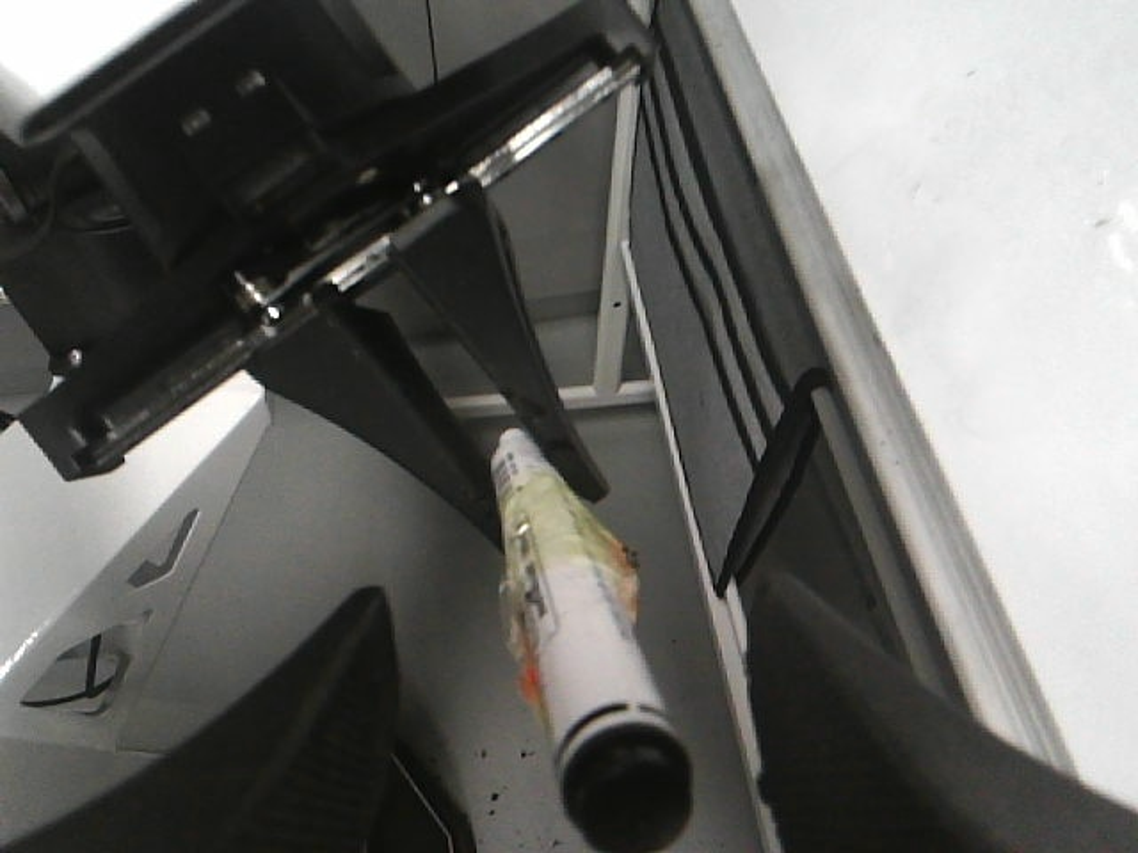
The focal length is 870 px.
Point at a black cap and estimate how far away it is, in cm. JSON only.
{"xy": [623, 782], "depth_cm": 8.4}
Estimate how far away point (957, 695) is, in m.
0.258
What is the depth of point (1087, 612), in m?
0.237
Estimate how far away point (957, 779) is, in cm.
6.9
